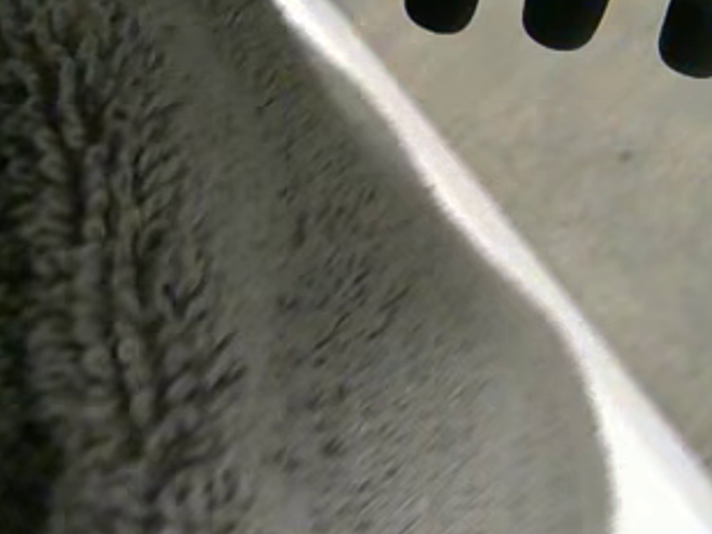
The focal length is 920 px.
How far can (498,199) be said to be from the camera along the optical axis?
76.6 cm

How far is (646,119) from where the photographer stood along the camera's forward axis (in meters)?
0.718

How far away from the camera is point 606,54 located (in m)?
0.745

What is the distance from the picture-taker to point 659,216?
69.7cm

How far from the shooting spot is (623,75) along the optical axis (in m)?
0.734

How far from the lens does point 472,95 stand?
0.799 meters

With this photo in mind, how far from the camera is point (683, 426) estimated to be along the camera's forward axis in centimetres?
65.3
